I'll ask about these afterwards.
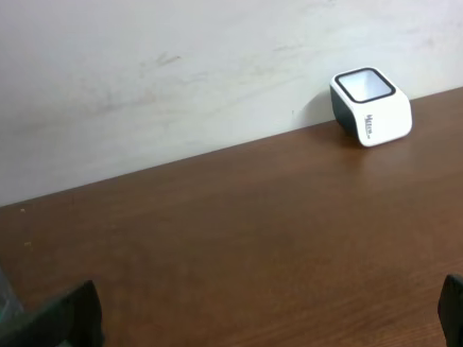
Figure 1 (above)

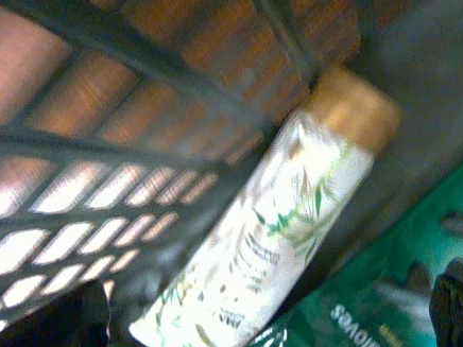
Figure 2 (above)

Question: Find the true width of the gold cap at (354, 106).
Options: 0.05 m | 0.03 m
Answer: 0.03 m

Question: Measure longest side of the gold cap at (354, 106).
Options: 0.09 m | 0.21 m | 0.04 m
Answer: 0.04 m

